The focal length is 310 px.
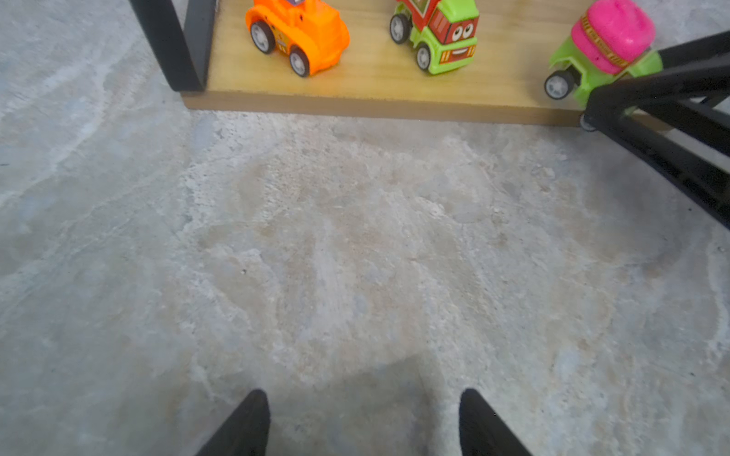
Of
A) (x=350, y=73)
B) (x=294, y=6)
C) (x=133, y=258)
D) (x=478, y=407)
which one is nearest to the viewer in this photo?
(x=478, y=407)

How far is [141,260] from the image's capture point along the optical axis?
0.371 feet

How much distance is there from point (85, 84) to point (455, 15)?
0.571 ft

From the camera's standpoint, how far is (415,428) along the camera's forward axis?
0.345ft

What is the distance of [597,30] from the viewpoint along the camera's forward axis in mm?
134

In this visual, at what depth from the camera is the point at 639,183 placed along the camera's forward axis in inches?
6.91

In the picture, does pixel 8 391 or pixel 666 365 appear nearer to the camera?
pixel 8 391

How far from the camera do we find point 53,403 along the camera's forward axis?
0.301 feet

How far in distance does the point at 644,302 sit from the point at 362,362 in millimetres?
134

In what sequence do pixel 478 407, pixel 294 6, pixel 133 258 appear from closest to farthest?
pixel 478 407 → pixel 133 258 → pixel 294 6

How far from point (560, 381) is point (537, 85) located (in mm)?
148

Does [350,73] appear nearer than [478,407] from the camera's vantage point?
No

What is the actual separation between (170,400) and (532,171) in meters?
0.183

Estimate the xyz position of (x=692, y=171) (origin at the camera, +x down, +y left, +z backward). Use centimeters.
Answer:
(-2.2, -13.4, -12.8)

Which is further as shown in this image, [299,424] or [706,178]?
[706,178]

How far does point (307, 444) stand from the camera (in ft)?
0.322

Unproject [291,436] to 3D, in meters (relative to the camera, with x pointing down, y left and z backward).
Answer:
(0.062, 0.024, -0.098)

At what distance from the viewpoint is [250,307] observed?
113 millimetres

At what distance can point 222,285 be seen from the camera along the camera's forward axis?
0.114 m

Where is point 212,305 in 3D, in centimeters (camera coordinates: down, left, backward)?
(2.6, 5.5, -11.1)

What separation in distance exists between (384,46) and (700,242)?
0.196 meters

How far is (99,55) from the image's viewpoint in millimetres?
150

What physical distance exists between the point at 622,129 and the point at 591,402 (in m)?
0.111
